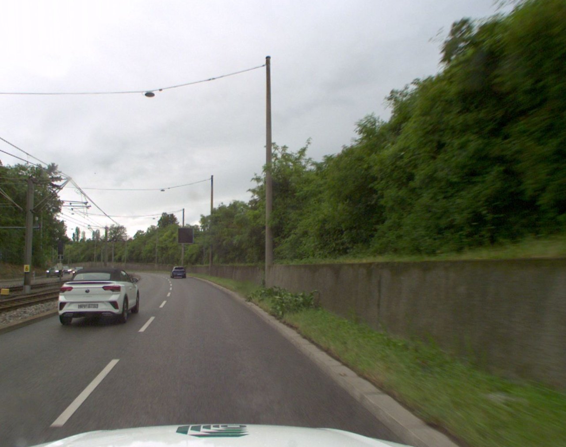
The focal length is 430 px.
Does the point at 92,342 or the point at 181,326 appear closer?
the point at 92,342

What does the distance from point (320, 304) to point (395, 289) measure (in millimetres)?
4347

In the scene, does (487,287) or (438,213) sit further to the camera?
(438,213)

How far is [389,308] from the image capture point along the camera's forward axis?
8027mm

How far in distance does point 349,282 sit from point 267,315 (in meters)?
2.89

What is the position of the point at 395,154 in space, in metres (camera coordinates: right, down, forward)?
(2.39, -1.50, 10.50)

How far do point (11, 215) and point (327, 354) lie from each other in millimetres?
59960

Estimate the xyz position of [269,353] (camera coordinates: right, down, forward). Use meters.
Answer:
(-0.27, 2.21, 7.29)

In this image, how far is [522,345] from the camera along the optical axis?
16.6ft

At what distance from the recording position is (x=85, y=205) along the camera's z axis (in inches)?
918

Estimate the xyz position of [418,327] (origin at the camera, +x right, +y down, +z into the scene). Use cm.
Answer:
(200, 159, 694)

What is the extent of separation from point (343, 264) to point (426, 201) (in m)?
2.78

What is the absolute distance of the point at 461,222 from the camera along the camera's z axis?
8.48 metres

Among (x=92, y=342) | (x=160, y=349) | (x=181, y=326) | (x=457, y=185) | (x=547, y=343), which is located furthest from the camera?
(x=181, y=326)

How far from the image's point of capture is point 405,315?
286 inches

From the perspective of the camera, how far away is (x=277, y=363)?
665cm

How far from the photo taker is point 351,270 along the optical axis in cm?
1000

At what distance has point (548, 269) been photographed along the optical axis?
193 inches

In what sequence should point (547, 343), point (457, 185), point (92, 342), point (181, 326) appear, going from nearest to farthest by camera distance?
1. point (547, 343)
2. point (92, 342)
3. point (457, 185)
4. point (181, 326)

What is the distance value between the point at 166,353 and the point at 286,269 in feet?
32.8

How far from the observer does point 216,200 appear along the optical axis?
50.7 m

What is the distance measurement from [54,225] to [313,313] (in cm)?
7681

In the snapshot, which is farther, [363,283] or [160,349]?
[363,283]
